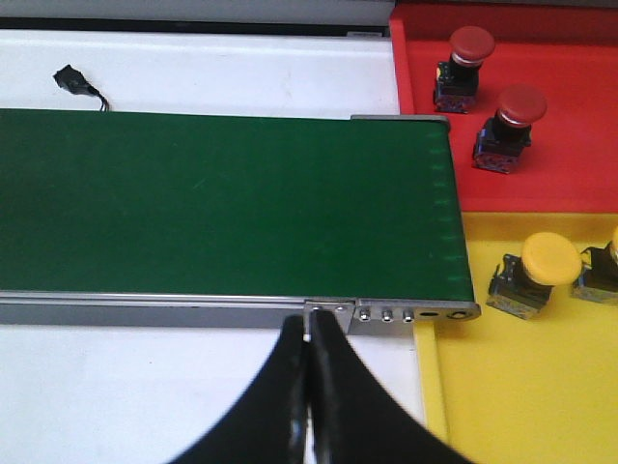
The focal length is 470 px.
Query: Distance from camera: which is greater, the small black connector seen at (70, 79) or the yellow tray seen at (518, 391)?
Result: the small black connector
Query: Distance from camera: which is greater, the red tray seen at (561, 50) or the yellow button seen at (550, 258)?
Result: the red tray
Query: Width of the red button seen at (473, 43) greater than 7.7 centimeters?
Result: no
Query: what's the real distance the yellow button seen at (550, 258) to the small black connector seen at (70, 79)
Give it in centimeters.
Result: roughly 44.9 centimeters
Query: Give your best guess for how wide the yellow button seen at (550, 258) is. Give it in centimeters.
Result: roughly 3.6 centimeters
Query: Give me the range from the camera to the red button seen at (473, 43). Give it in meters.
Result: roughly 0.401 meters
